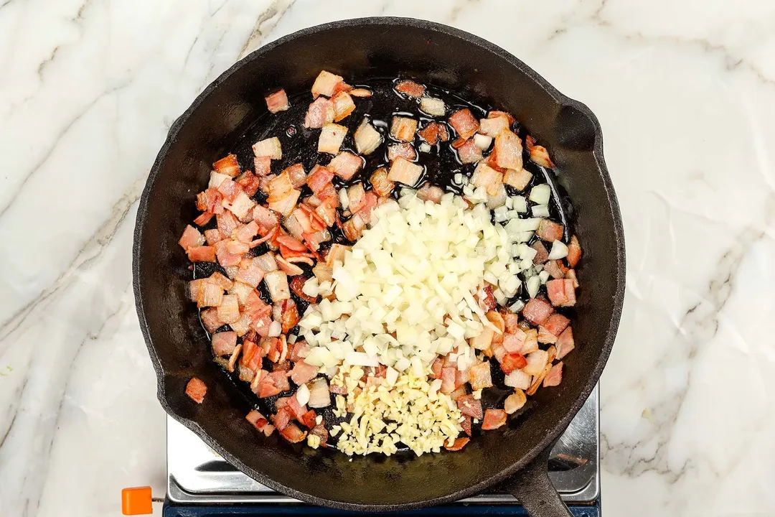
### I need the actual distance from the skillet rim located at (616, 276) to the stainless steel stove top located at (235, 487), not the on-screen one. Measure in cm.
25.4

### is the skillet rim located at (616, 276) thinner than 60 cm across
yes

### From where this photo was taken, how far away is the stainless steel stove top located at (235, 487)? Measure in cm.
49.4

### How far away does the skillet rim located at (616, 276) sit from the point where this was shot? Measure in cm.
45.5

